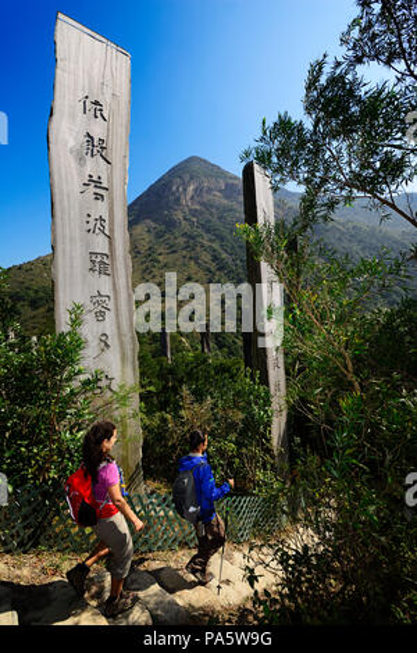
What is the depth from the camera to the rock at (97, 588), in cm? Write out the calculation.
Edges: (96, 571), (96, 607)
True span across the line of sight ≈ 26.1 cm
Span in pixels = 607 - 571 = 36 px
Focal length ≈ 330 px
Depth = focal length · true span / span in pixels = 330 · 26.1 / 36 = 239.2 cm
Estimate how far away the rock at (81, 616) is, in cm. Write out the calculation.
Edges: (52, 623), (109, 623)
True span across the line of sight ≈ 33.6 cm
Span in pixels = 109 - 52 = 57 px
Depth = focal length · true span / span in pixels = 330 · 33.6 / 57 = 194.5 cm
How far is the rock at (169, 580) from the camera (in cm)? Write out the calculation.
Edges: (149, 572), (195, 585)
True span across the line of sight ≈ 40.0 cm
Span in pixels = √((195 - 149)² + (585 - 572)²) = 48 px
Depth = focal length · true span / span in pixels = 330 · 40.0 / 48 = 275.0 cm
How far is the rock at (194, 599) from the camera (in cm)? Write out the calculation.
Edges: (176, 600), (218, 597)
True span across the line of sight ≈ 34.2 cm
Span in pixels = √((218 - 176)² + (600 - 597)²) = 42 px
Depth = focal length · true span / span in pixels = 330 · 34.2 / 42 = 268.7 cm
